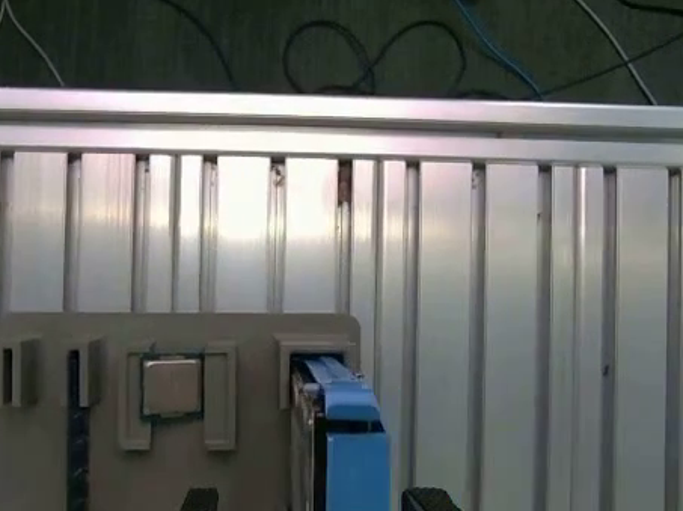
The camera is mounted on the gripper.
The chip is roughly 32 millimetres across.
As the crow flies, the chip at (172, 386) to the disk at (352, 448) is 162 millimetres.
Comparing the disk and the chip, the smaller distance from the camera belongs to the disk.
